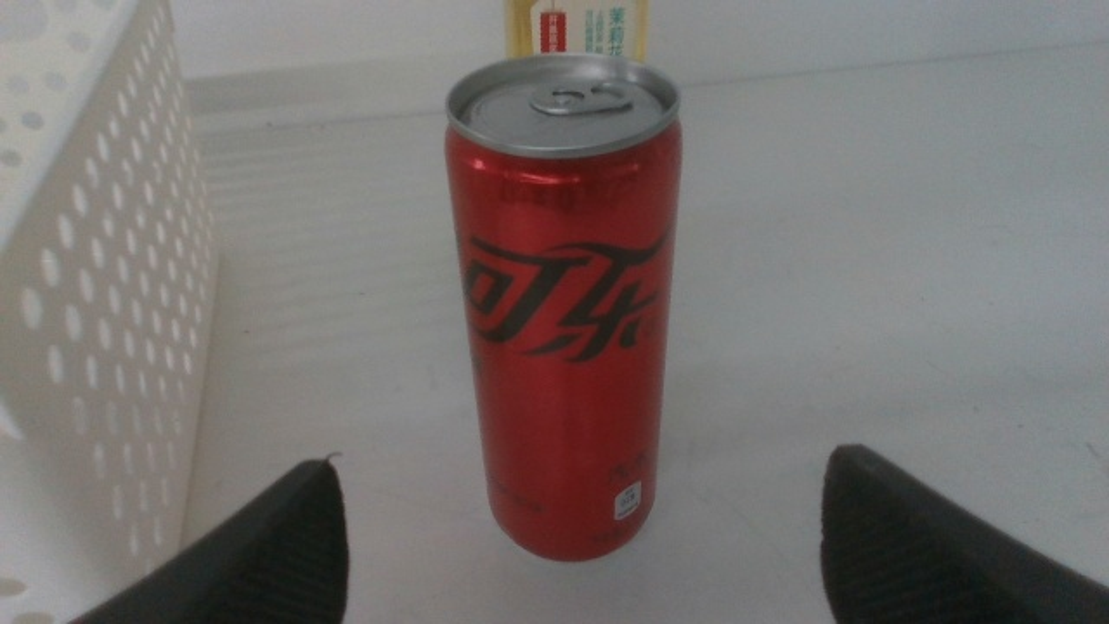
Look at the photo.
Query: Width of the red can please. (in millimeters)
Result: roughly 53mm
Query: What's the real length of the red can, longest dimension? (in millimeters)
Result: roughly 151mm
